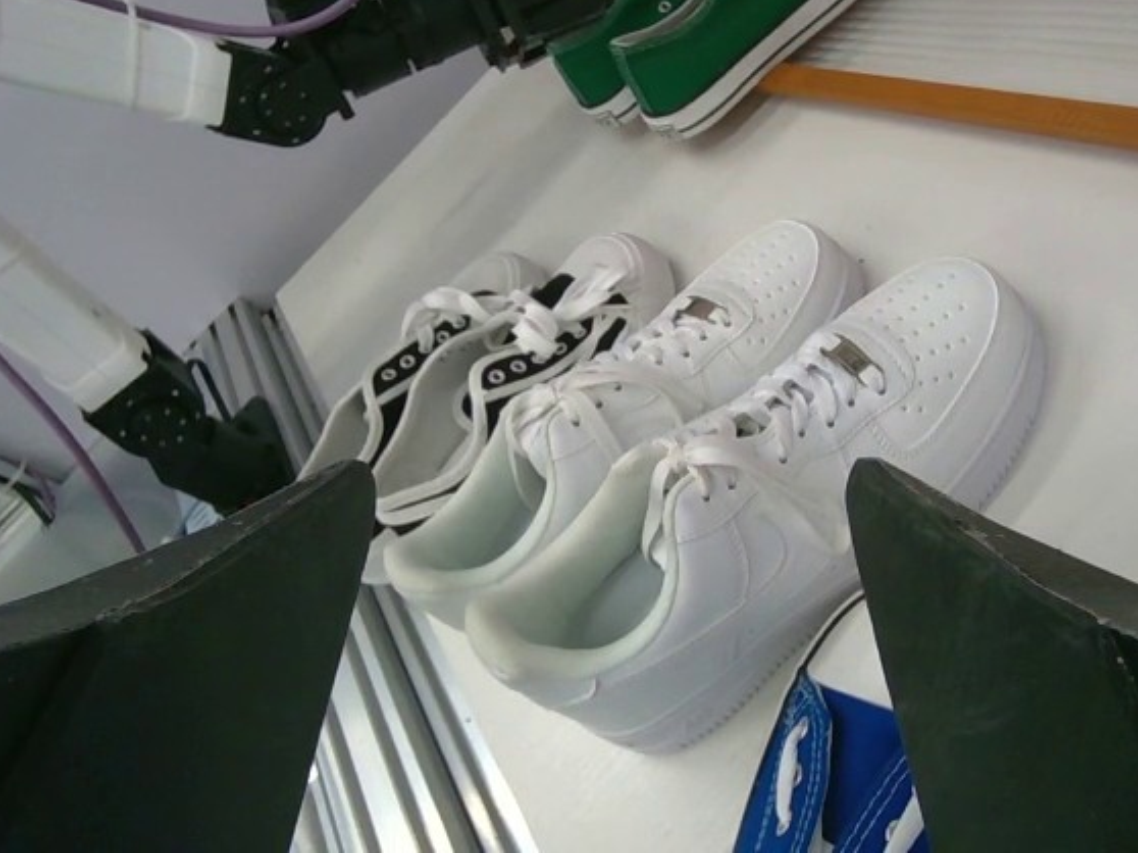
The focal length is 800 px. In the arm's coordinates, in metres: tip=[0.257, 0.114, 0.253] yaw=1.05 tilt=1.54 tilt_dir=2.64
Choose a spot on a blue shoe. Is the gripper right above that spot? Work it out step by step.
Blue shoe: pixel (835, 786)
Where the gripper would land: (913, 744)
Offset right in the picture: about -0.022 m
Offset up in the picture: about -0.020 m
Picture right, in the arm's axes = (cos(yaw), sin(yaw)) = (cos(1.05), sin(1.05)) = (0.498, 0.867)
Picture up, in the arm's axes = (-sin(yaw), cos(yaw)) = (-0.867, 0.498)
Move = offset right * picture right + offset up * picture up = -0.022 * (0.498, 0.867) + (-0.020) * (-0.867, 0.498) = (0.006, -0.029) m
New position = tip + move = (0.257, 0.114) + (0.006, -0.029) = (0.263, 0.085) m
Distance to move = sqrt(0.006^2 + (-0.029)^2) = 0.030 m
Lined up (within 0.02 m)? 0.030 >= 0.02, so no
